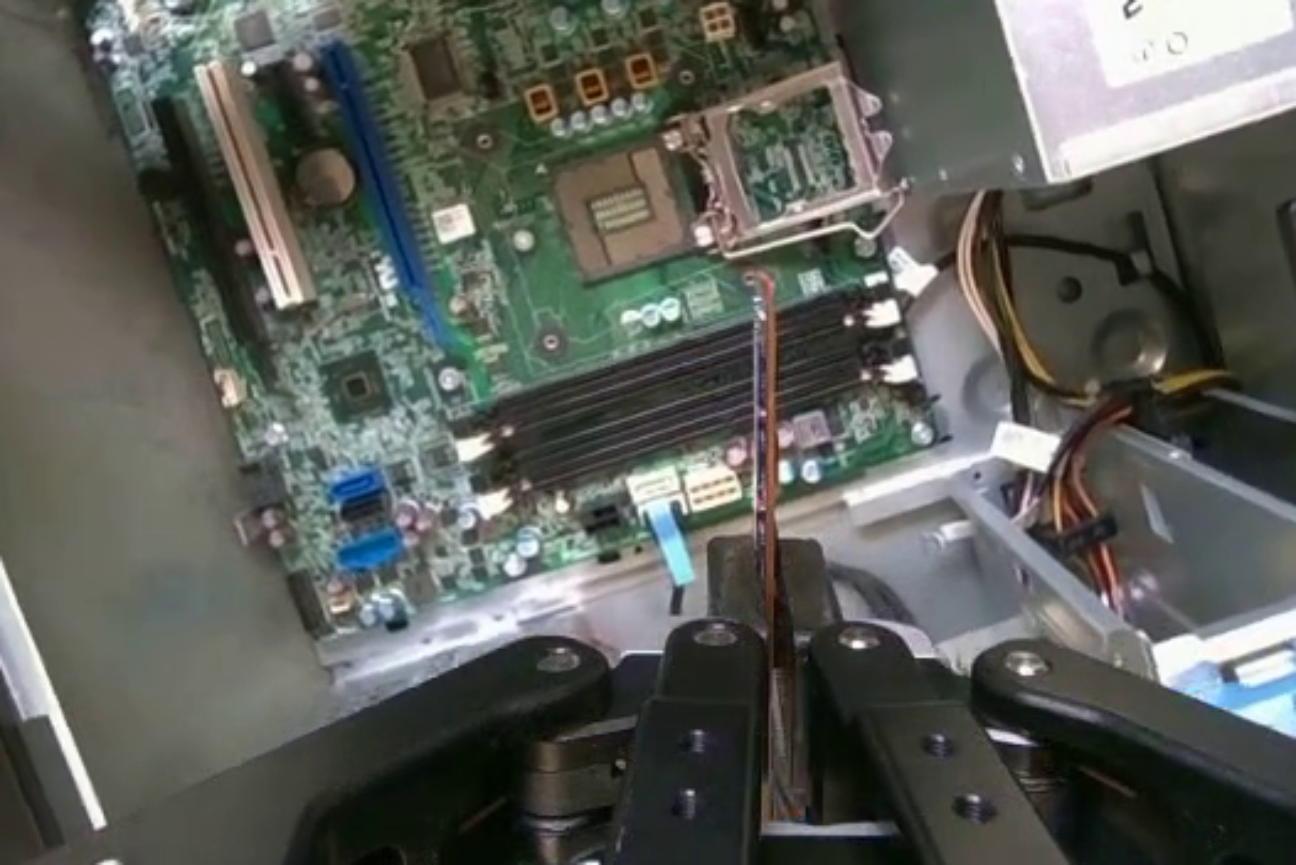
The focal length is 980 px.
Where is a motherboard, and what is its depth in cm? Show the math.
Position in the image: (466, 176)
Edge pixels: (195, 327), (871, 119)
Apparent span = √((871 − 195)² + (327 − 119)²) = 707 px
Real span ≈ 24.8 cm
Depth = focal length × real span / apparent span = 980 × 24.8 / 707 = 34.4 cm
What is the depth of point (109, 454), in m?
0.284
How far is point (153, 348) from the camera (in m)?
0.323
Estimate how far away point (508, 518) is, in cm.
35.6
